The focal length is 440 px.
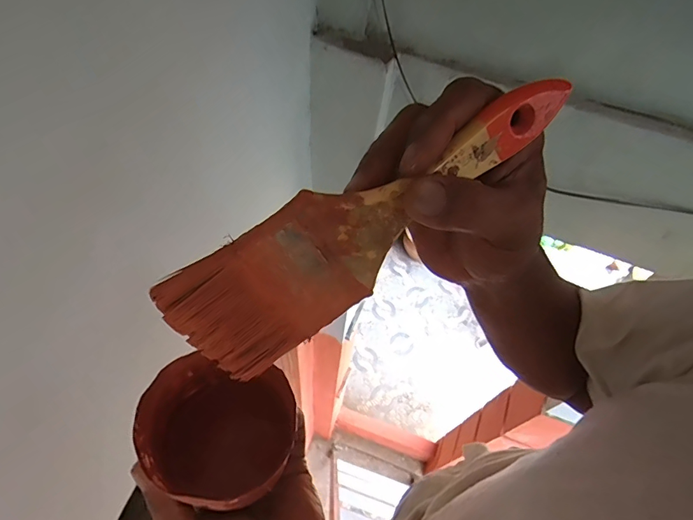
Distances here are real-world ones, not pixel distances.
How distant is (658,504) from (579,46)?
0.41m

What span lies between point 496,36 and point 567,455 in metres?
0.47

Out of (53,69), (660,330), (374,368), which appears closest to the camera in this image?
(660,330)

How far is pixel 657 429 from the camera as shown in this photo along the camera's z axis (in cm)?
23.6

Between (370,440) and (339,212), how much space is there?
2640 millimetres

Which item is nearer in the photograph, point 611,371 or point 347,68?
point 611,371

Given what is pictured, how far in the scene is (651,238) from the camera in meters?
0.62

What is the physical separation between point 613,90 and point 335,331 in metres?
0.98

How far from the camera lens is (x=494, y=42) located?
54.2cm

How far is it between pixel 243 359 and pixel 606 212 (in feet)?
1.97

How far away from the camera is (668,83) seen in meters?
0.43

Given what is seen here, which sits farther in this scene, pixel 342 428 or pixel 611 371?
pixel 342 428

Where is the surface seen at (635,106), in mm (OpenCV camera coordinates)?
(341, -181, 518)

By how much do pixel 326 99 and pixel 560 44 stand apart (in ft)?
0.99

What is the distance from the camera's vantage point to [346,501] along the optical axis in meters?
1.84

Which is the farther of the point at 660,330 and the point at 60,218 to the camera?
the point at 60,218

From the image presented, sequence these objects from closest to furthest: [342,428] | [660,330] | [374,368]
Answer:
[660,330]
[342,428]
[374,368]

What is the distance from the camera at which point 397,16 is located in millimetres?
565

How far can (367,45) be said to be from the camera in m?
0.58

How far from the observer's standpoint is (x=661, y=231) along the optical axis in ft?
2.00

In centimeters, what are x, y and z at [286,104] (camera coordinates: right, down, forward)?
(-8.5, -21.9, 61.7)

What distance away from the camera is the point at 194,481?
305 mm

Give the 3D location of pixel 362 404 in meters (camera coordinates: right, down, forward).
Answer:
(0.103, 0.921, 2.791)
